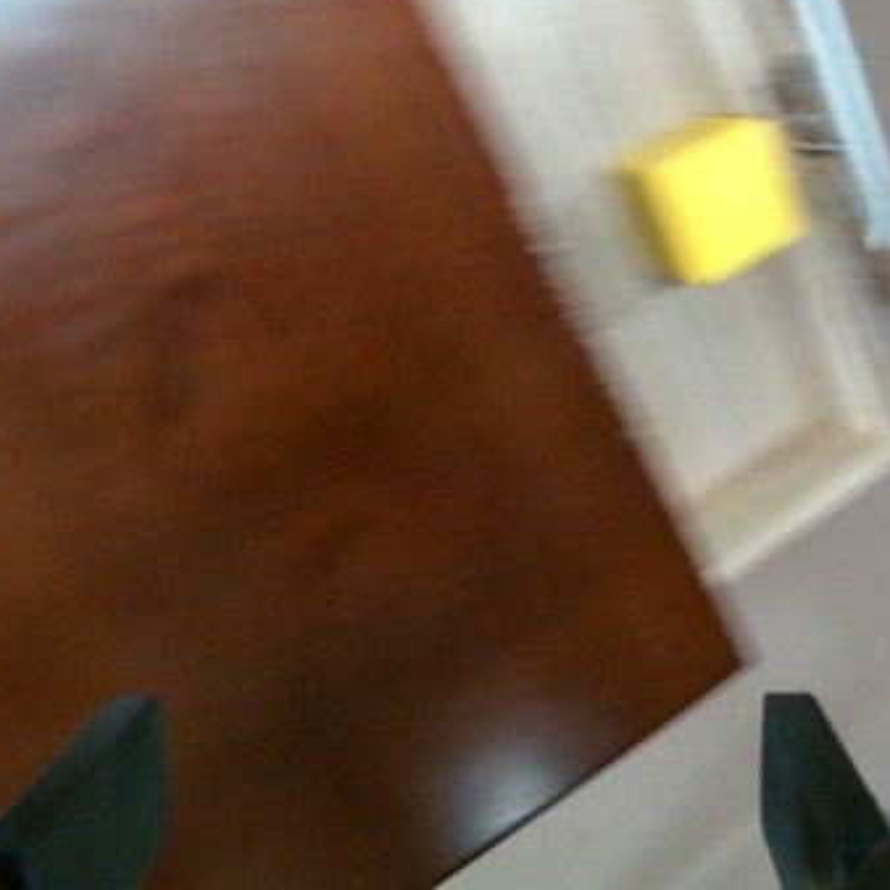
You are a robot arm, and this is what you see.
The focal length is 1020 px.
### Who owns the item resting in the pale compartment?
The photo can't tell.

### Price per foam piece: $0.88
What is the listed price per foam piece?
$0.88

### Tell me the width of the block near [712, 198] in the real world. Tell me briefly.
Just about 71 millimeters.

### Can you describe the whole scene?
A glossy, dark reddish-brown surface fills most of the blurry, tilted view. Along its right side is a pale, open, tray-like compartment with a bright yellow block in it. Two dark gripper fingers poke in at the bottom left and bottom right corners.

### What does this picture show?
A blurry view from a gripper camera of a dark reddish-brown wooden surface beside a pale tray-like area with a yellow block in it.

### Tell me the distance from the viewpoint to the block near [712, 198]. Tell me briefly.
Somewhere near 408 millimeters.

